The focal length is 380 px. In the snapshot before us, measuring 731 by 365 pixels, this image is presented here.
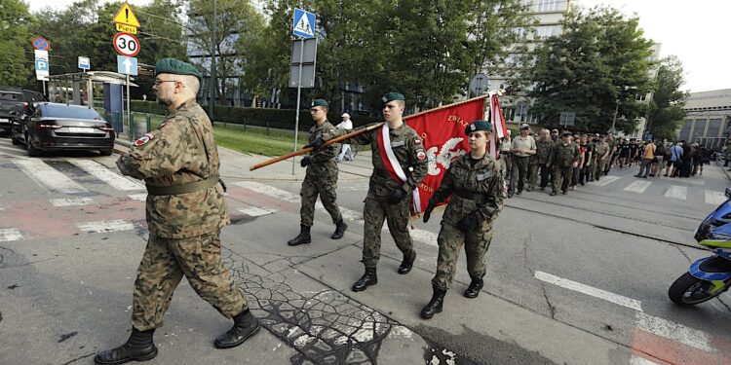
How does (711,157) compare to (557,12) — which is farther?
(557,12)

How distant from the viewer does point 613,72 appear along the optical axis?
28.6m

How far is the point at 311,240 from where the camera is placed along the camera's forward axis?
5.27m

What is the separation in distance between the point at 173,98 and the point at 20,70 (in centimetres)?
3977

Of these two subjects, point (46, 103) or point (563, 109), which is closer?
point (46, 103)

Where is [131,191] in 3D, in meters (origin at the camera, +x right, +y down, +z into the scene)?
(-4.51, 0.17, 7.34)

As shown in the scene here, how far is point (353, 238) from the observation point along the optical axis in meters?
5.52

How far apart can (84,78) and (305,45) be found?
14.3 m

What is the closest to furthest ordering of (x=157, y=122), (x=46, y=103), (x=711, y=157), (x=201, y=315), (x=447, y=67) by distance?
(x=201, y=315) → (x=46, y=103) → (x=157, y=122) → (x=447, y=67) → (x=711, y=157)

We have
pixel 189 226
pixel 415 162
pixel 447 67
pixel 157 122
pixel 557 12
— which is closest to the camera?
pixel 189 226

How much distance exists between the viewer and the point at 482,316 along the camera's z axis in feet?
11.4

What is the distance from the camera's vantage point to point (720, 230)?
3.60 metres

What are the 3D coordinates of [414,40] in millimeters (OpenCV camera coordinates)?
(2774, -8020, 21516)

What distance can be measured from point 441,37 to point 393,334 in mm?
20307

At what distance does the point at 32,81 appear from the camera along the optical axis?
51344 mm

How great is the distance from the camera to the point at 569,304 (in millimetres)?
3883

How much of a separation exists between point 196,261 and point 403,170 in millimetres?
2075

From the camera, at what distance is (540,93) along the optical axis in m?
31.6

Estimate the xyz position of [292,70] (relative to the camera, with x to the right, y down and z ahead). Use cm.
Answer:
(-190, -293, 998)

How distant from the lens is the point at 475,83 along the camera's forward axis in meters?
11.5

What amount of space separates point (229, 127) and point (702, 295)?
2960cm

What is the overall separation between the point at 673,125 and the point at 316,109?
67444mm
